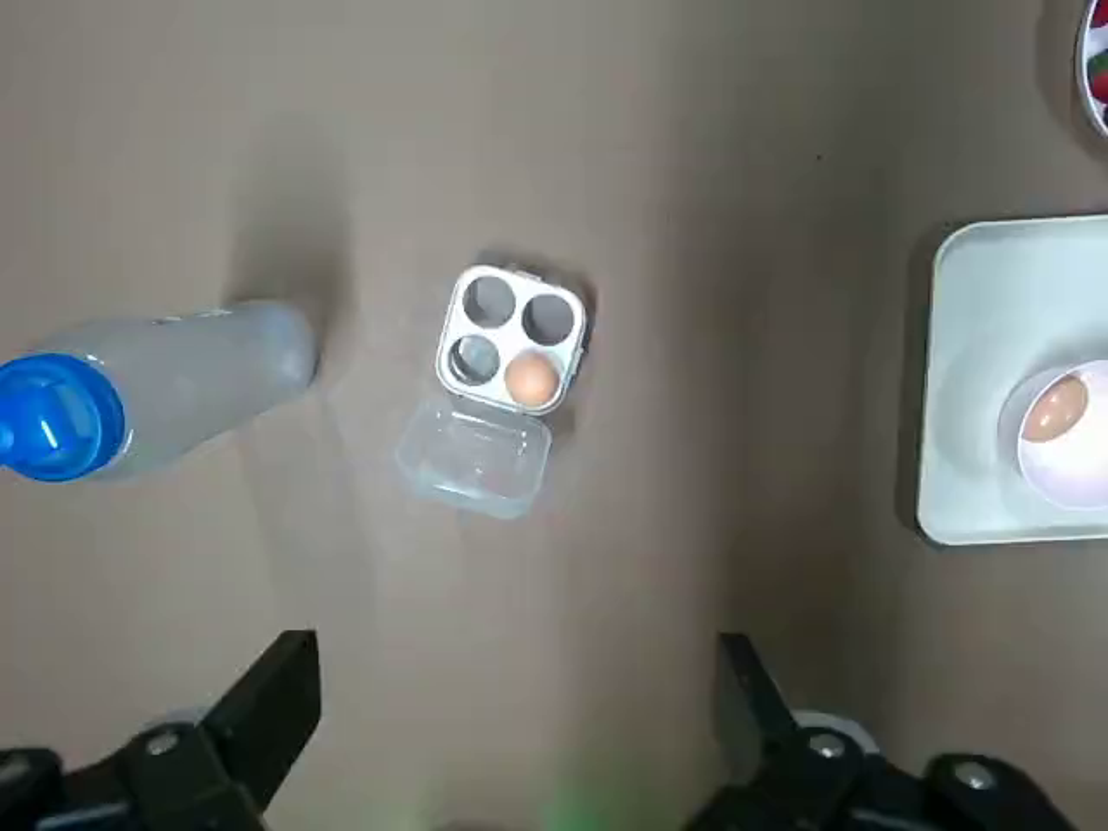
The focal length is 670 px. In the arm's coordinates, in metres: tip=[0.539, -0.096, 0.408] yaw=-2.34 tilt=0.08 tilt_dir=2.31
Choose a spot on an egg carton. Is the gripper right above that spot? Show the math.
Egg carton: pixel (506, 312)
Where the gripper would land: (556, 391)
Gap right in the image ≈ -0.040 m
Gap up in the image ≈ 0.059 m
Image right, in the arm's axes = (cos(yaw), sin(yaw)) = (cos(-2.34), sin(-2.34)) = (-0.696, -0.718)
Image up, in the arm's axes = (-sin(yaw), cos(yaw)) = (0.718, -0.696)
Move = gap right × image right + gap up × image up = -0.040 × (-0.696, -0.718) + 0.059 × (0.718, -0.696) = (0.070, -0.012) m
New position = tip + move = (0.539, -0.096) + (0.070, -0.012) = (0.609, -0.108) m
Distance to move = √(0.070² + (-0.012)²) = 0.071 m
Lined up (within 0.02 m)? 0.071 ≥ 0.02, so no
